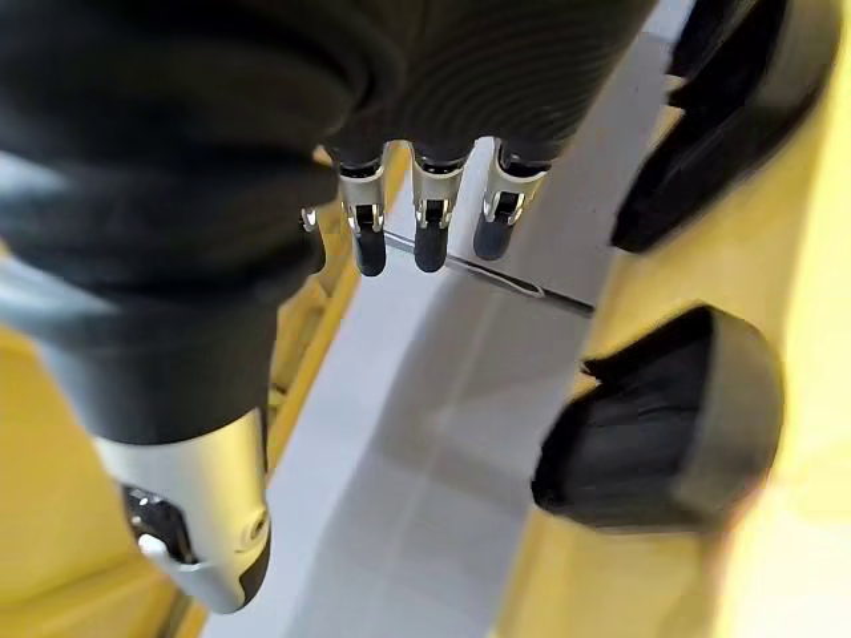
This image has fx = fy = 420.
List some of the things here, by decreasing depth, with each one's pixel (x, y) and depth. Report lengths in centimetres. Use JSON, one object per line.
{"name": "yellow metal frame", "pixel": [774, 254], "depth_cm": 29.9}
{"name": "black plastic bracket", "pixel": [682, 423], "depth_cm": 29.1}

